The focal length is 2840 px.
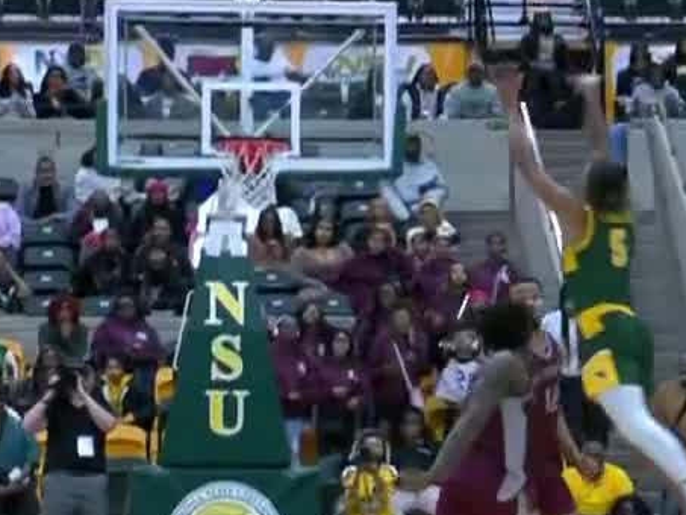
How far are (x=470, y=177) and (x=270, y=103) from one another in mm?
8669

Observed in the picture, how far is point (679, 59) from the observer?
30071 millimetres

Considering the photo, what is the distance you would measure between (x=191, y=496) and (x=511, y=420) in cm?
731

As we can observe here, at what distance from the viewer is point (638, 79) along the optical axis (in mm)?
29536

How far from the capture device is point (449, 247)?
2547 centimetres

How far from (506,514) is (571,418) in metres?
10.0

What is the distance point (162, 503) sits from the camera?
2026cm

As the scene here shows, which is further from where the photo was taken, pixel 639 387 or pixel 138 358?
pixel 138 358

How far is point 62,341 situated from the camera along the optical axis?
77.3 feet

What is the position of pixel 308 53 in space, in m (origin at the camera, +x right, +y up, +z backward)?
(-0.25, 1.44, -19.99)

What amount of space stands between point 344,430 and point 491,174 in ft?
20.0

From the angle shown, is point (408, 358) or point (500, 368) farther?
point (408, 358)

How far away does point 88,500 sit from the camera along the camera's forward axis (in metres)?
20.7

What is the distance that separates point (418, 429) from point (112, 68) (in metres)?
4.55

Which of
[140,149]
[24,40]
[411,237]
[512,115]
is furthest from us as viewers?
[24,40]

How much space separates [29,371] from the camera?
23668 millimetres

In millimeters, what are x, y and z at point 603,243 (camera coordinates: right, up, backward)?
(1183, 65, -12858)

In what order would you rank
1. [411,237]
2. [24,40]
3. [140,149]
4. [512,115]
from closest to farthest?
[512,115] → [140,149] → [411,237] → [24,40]

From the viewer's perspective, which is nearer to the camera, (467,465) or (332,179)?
(467,465)

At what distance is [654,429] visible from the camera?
12.9m

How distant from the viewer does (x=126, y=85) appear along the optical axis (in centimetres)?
2020

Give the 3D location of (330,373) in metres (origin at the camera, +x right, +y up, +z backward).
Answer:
(-0.10, -0.94, -23.14)

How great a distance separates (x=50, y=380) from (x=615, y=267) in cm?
955
